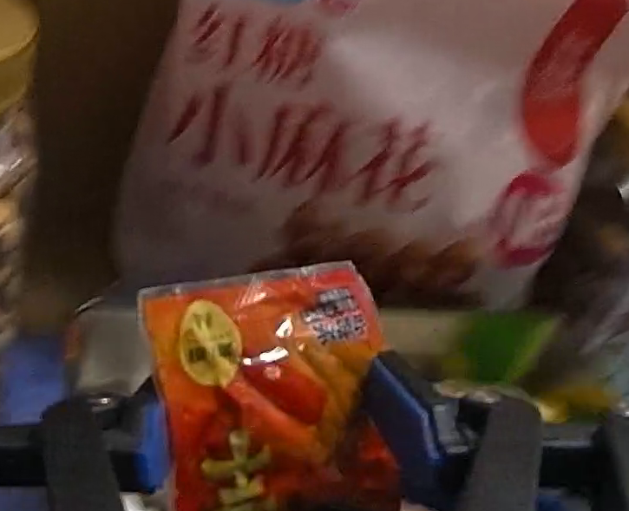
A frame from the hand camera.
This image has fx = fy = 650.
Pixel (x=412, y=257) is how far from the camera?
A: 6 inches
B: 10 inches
B

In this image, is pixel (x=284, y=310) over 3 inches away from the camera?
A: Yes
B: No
A

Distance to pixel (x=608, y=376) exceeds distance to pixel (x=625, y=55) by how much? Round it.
4 inches

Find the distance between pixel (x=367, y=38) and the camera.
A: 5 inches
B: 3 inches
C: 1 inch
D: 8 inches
D

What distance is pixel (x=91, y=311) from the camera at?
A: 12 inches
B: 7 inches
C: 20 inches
B

